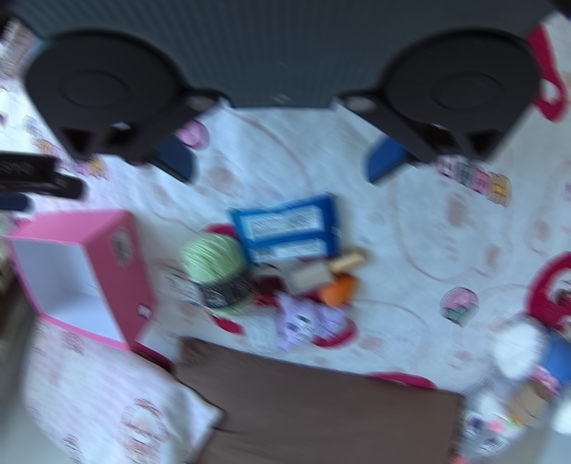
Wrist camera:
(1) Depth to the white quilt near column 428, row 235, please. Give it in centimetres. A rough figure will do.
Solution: about 31cm
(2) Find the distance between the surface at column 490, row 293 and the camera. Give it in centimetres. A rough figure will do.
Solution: about 34cm
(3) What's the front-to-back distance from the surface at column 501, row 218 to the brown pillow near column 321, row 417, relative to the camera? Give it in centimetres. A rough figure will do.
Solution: about 12cm
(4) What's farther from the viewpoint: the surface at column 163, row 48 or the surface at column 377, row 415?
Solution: the surface at column 377, row 415
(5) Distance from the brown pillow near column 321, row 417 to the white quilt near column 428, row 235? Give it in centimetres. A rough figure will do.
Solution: about 35cm
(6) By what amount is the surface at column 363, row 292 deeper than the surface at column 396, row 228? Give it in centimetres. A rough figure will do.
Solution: about 6cm
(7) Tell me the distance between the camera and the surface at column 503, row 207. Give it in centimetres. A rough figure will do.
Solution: about 27cm
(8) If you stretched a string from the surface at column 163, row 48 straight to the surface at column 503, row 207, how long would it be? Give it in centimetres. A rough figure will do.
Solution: about 40cm
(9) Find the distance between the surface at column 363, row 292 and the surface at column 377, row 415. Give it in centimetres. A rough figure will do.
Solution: about 26cm
